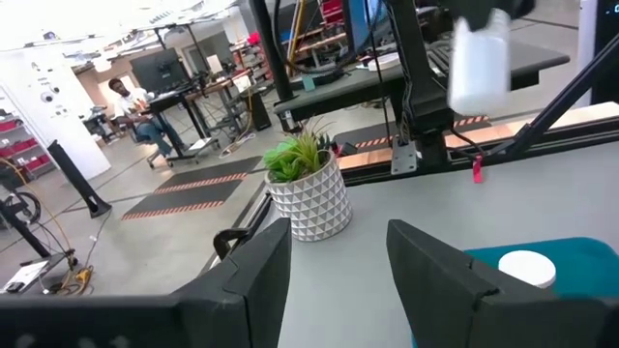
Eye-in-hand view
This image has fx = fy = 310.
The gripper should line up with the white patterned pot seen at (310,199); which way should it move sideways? left
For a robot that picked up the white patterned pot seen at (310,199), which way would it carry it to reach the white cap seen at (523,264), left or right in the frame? right
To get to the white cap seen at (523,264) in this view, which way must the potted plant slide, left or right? right
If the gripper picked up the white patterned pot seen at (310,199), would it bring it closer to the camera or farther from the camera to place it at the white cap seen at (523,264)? closer
